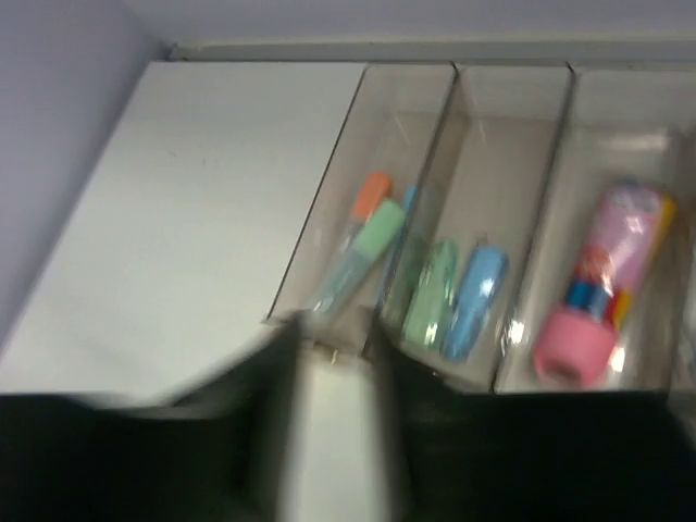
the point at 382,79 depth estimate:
407 mm.
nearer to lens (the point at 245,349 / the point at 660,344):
The point at 660,344.
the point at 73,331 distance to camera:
463 mm.
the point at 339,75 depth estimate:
439 mm.
